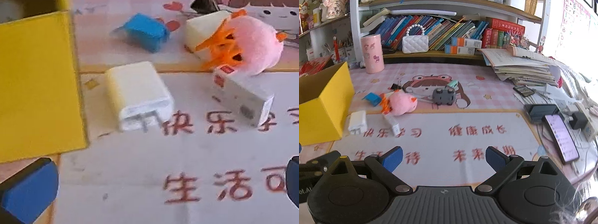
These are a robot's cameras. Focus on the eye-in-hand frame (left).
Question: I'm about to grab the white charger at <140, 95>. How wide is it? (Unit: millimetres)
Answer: roughly 47 millimetres

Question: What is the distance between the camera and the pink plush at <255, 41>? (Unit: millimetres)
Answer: roughly 317 millimetres

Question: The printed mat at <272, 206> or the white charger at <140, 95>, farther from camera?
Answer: the white charger

